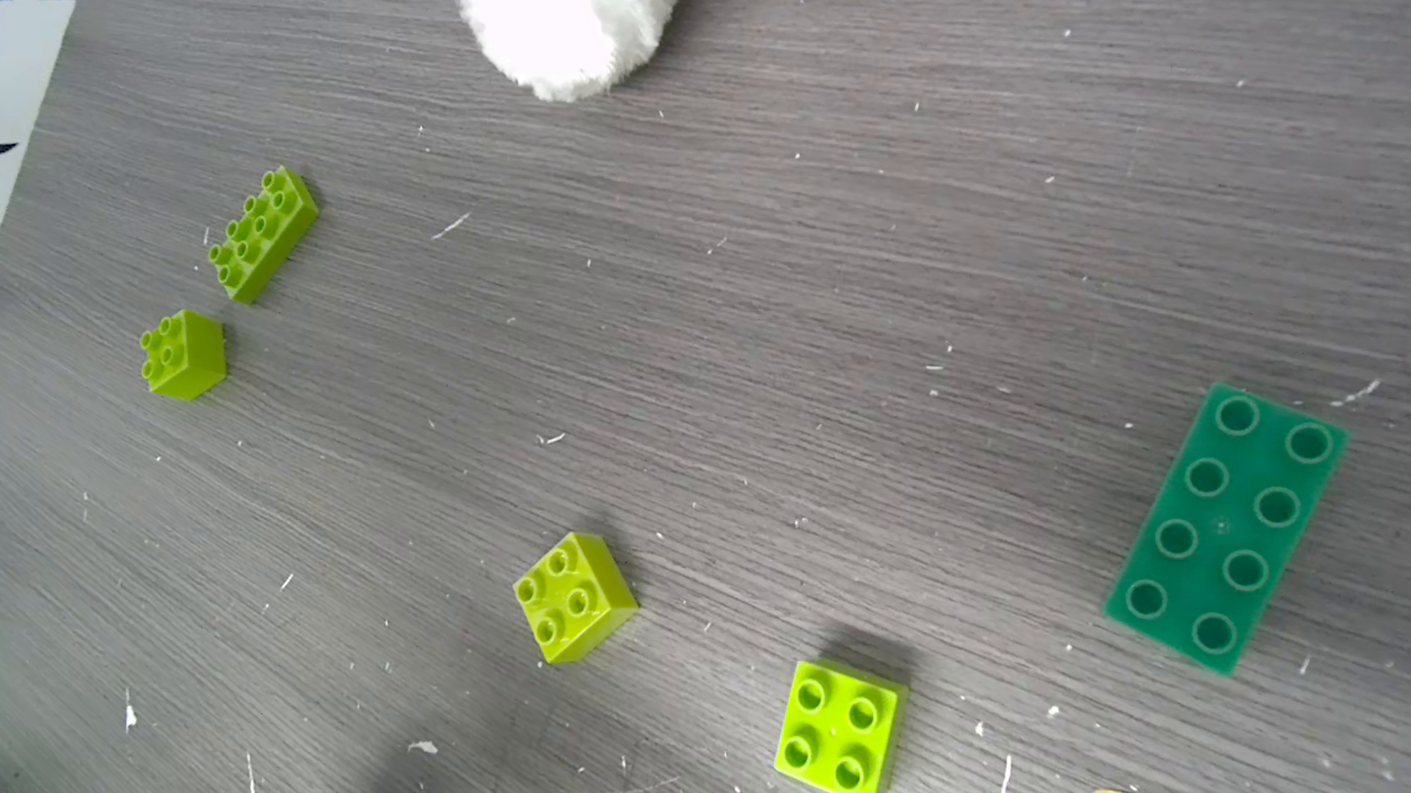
Operator: Report the depth value at the dark green lego brick at pixel 1258,460. In millimeters, please. A rough figure will do.
Robot: 177 millimeters
Operator: Estimate the physical length of the dark green lego brick at pixel 1258,460 from the picture. In millimeters, please. A rough figure will do.
Robot: 63 millimeters
